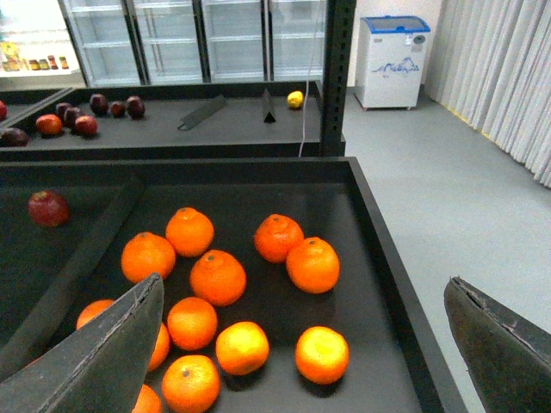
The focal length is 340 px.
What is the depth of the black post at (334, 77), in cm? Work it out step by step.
Actual span ≈ 5.8 cm
Edges: (323, 77), (347, 78)
Apparent span = √((347 − 323)² + (78 − 77)²) = 24 px
Distance = focal length × actual span / apparent span = 340 × 5.8 / 24 = 82.2 cm
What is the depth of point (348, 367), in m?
0.505
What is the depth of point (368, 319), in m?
0.580
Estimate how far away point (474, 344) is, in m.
0.086
